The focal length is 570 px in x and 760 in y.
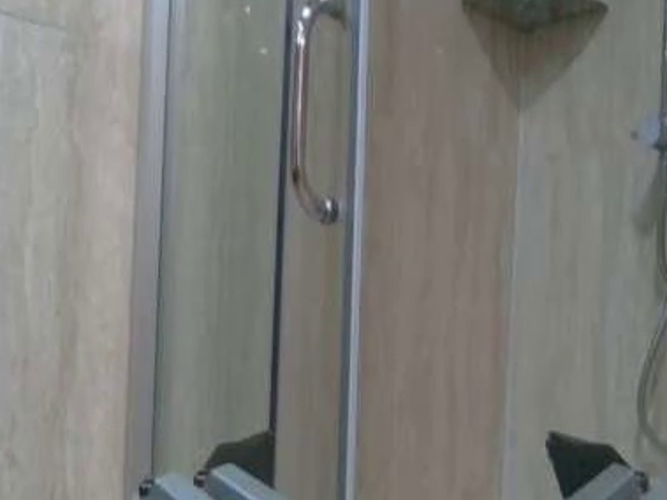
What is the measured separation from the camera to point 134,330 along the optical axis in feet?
2.795

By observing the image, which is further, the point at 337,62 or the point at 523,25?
the point at 523,25

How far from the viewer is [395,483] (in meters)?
1.154

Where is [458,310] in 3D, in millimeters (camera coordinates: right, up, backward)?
(277, -100, -1243)

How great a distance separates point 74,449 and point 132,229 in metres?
0.242

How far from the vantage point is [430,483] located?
3.951 ft

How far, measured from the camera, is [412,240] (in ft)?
3.848

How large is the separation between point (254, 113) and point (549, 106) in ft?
2.321

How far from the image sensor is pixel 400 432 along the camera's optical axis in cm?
116.1

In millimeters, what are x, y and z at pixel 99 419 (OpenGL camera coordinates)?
(-328, -181, -846)

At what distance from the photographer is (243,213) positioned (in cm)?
93.8

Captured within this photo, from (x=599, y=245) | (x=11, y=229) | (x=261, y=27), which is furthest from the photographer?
(x=599, y=245)

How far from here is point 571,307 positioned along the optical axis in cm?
119.0

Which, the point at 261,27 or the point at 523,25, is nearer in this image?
the point at 261,27

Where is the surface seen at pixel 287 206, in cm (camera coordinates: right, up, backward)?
(-4.2, 3.1, -56.8)

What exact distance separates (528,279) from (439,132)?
332 millimetres

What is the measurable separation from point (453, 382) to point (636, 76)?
0.604m

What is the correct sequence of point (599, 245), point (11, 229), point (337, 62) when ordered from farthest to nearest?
1. point (599, 245)
2. point (11, 229)
3. point (337, 62)

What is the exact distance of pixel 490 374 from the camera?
1.295 metres

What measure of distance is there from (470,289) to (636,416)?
0.384 metres

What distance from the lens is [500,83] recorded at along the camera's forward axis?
51.29 inches

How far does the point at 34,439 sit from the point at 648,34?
3.874 ft

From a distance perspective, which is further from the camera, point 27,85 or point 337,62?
point 27,85
